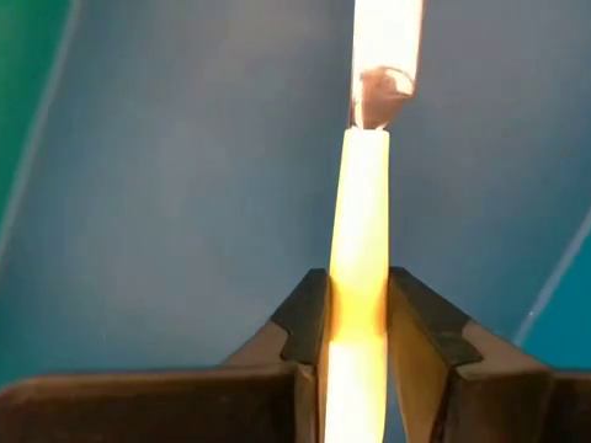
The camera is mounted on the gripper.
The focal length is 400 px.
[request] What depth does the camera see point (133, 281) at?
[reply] Estimated at 5.2 inches.
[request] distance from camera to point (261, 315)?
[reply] 5.2 inches or so.
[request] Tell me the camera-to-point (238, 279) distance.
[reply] About 5.1 inches from the camera.
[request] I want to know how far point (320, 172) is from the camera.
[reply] Point (320, 172) sits about 4.7 inches away.
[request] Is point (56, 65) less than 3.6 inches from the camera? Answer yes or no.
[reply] No.
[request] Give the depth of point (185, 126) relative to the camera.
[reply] 4.7 inches.
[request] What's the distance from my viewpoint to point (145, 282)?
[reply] It's roughly 5.2 inches from the lens.
